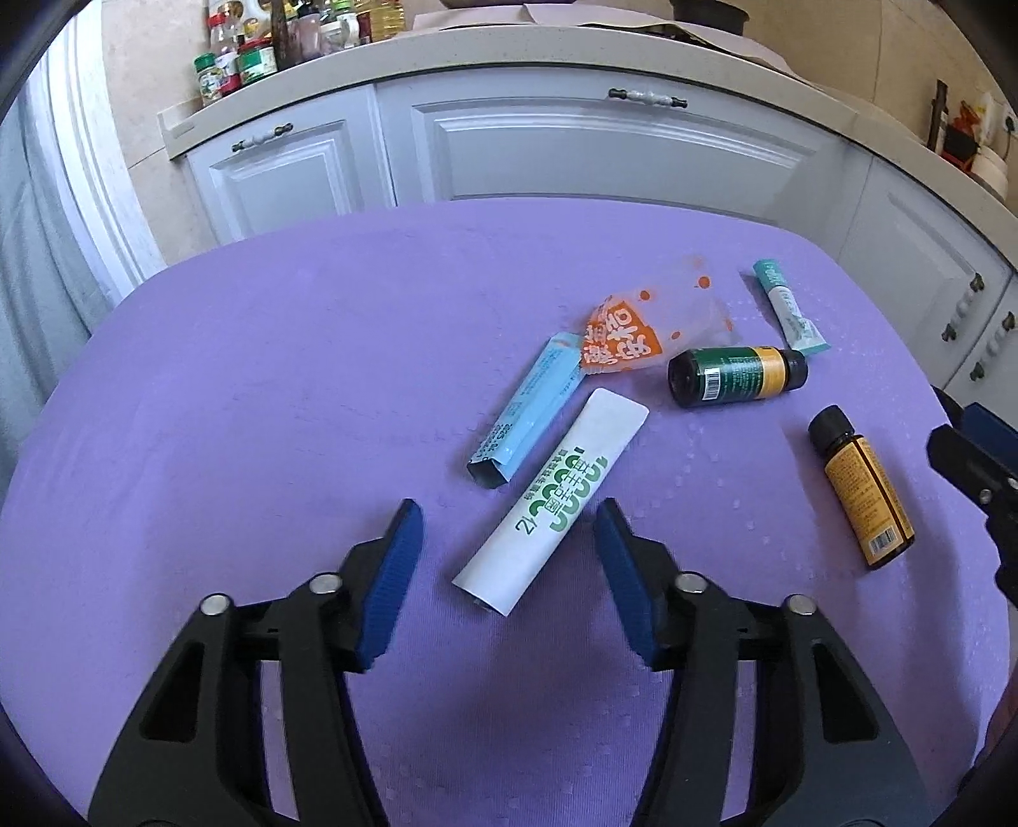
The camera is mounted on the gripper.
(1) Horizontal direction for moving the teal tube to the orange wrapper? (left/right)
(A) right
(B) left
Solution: B
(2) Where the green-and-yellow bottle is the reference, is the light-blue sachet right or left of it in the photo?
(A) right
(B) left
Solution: B
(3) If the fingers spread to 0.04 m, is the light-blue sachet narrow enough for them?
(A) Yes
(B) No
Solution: A
